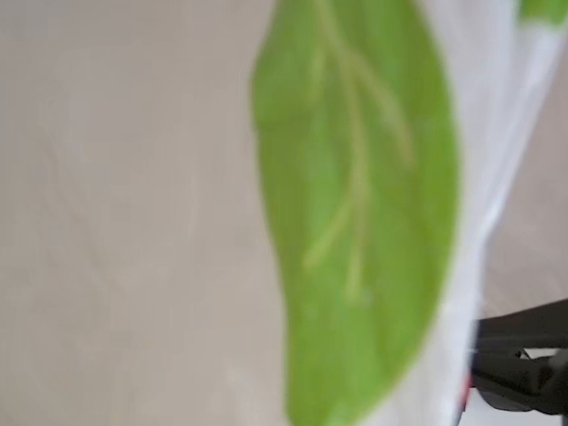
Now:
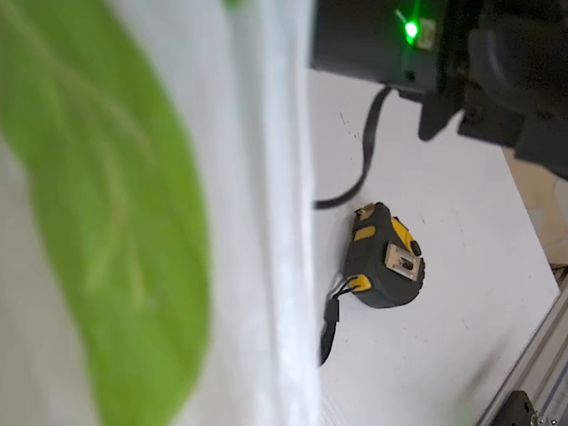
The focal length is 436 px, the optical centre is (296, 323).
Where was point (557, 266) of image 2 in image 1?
out of view
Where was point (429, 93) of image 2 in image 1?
moved
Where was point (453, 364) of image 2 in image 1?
out of view
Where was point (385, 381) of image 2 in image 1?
out of view
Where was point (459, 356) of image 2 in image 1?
out of view
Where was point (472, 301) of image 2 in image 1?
out of view
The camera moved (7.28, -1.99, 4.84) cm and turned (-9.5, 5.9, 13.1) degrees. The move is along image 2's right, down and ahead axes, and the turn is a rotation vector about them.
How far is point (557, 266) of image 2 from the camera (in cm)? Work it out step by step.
In image 1: out of view, so can't triangulate
Depth by eye ~ 57.7 cm
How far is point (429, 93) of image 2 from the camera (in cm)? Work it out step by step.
In image 1: it moved, so can't triangulate
Depth by eye ~ 12.5 cm
